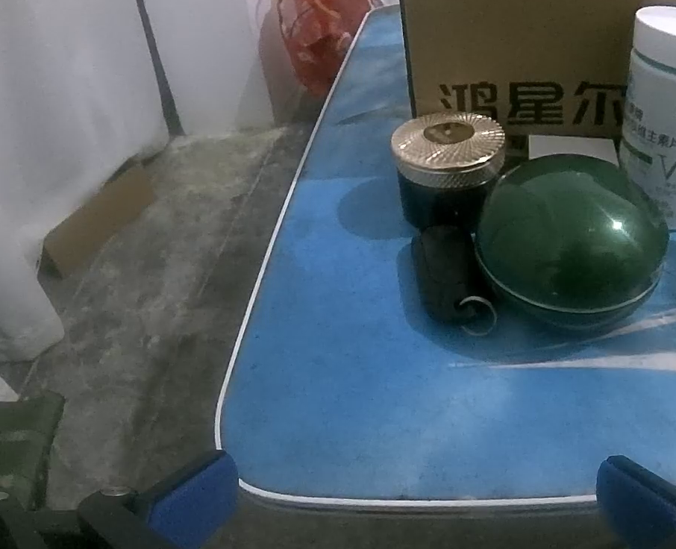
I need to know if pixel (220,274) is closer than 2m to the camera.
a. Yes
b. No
a. Yes
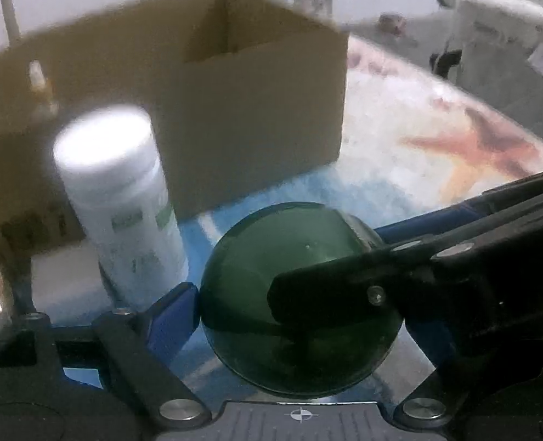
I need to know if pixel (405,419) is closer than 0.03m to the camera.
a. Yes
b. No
b. No
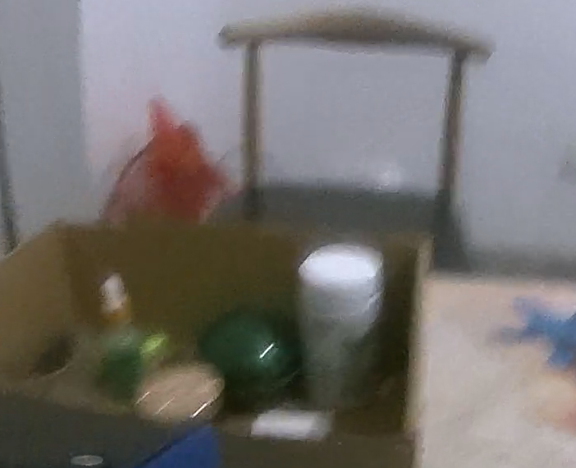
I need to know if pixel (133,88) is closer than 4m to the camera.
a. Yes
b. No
a. Yes
